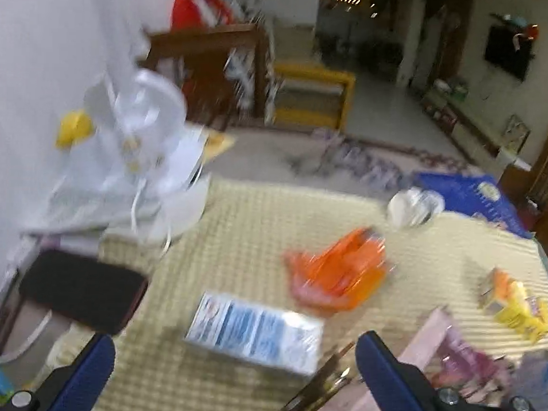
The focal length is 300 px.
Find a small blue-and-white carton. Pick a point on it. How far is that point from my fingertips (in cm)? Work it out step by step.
Where the fingertips would meet: at (236, 328), depth ~ 13.1 cm
Small blue-and-white carton: at (255, 339), depth ~ 24.0 cm
Forward = object depth - fingertip depth = 24.0 - 13.1 = 10.9 cm
Right of the fingertips ~ 1.6 cm
Down from the fingertips ~ 3.9 cm
Distance = sqrt(forward**2 + right**2 + down**2) = sqrt(10.9**2 + 1.6**2 + 3.9**2) = 11.7 cm
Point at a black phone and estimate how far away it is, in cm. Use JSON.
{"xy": [84, 290], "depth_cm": 29.7}
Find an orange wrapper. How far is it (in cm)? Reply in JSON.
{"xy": [335, 271], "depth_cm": 29.0}
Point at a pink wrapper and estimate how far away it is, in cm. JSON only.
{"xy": [364, 406], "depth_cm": 17.9}
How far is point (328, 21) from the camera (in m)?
4.157
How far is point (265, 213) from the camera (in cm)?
39.9
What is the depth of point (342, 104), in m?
1.725
